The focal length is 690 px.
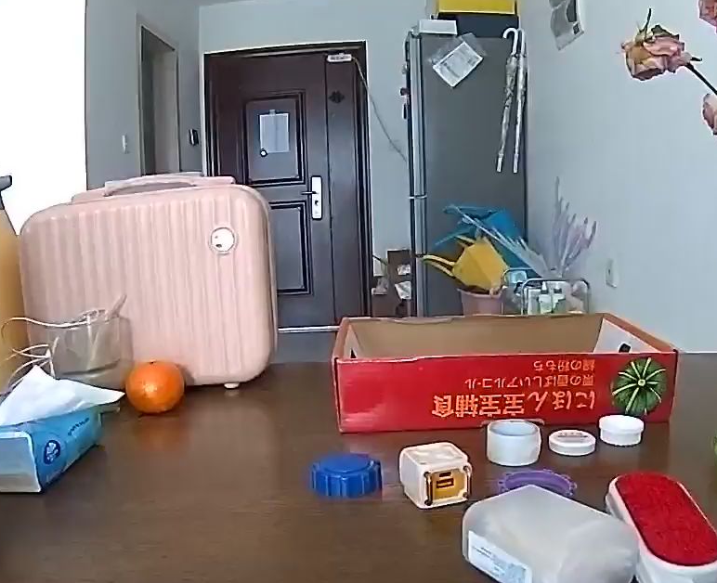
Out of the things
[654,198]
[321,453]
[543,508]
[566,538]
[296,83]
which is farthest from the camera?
[296,83]

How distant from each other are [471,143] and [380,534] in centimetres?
308.1

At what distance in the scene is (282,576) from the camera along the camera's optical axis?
382 millimetres

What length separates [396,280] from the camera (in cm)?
446.5

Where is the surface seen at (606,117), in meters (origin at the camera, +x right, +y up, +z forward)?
(0.800, 0.603, 2.156)

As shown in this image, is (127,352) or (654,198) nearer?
(127,352)

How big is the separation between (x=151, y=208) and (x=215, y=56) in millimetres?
4575

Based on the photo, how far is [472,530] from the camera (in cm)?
37.1

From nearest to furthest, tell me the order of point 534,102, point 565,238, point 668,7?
point 668,7 → point 565,238 → point 534,102

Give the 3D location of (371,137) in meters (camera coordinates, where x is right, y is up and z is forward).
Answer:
(0.082, 1.134, 5.027)

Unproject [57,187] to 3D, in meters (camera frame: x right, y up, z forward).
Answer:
(-1.327, 0.505, 2.875)

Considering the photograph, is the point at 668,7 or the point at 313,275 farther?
the point at 313,275

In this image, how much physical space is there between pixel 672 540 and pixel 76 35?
123.04 inches

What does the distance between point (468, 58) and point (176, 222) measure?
280.9cm

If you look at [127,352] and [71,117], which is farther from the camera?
[71,117]

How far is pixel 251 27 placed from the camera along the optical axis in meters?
4.865

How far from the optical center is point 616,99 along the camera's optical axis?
2.048 m

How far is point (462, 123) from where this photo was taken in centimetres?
331.6

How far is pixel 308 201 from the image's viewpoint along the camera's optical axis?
5.092 meters

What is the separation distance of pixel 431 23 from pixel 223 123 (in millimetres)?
2190

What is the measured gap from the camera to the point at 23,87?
2.807 m

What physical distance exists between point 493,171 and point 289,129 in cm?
211.9

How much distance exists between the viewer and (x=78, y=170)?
2.872m
